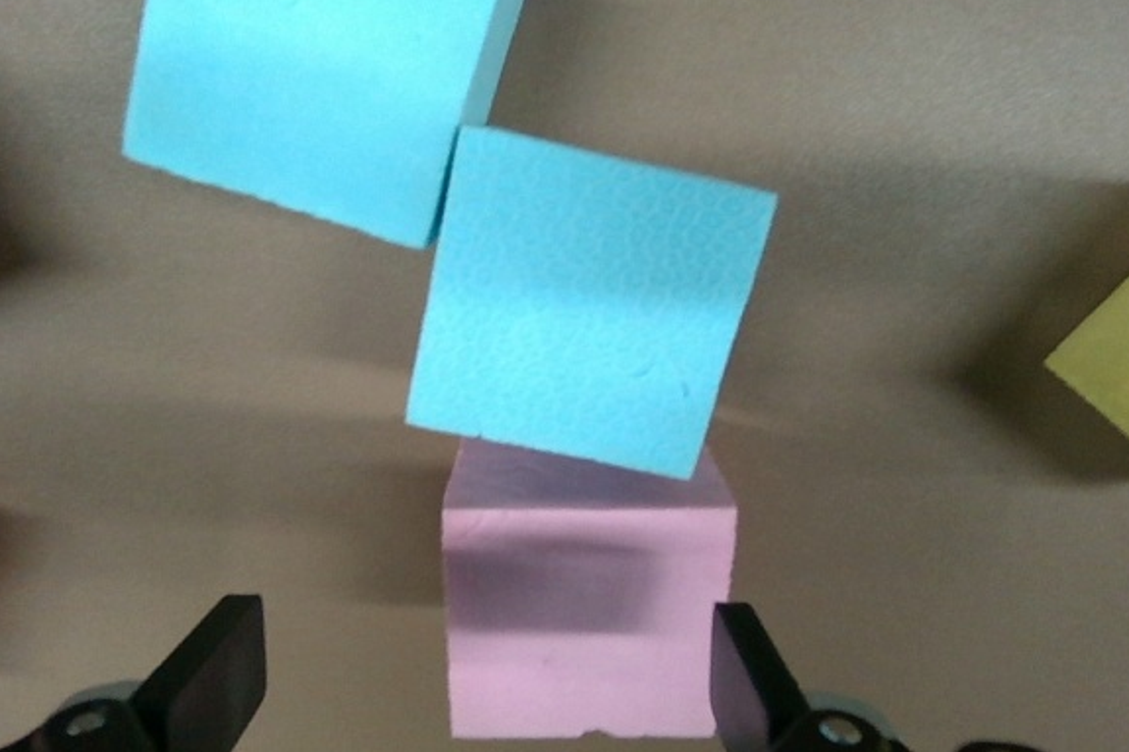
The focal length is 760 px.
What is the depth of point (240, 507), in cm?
22.6
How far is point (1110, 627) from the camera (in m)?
0.235
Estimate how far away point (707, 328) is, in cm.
14.5
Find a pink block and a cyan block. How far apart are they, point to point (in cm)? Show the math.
Pink block: pixel (590, 570), depth ≈ 16.3 cm
Cyan block: pixel (593, 281), depth ≈ 14.3 cm
Offset across the image ≈ 6.0 cm
Depth offset = 16.3 − 14.3 = 2.0 cm
Total distance = √(offset across the image² + depth offset²) = √(6.0² + 2.0²) = 6.3 cm
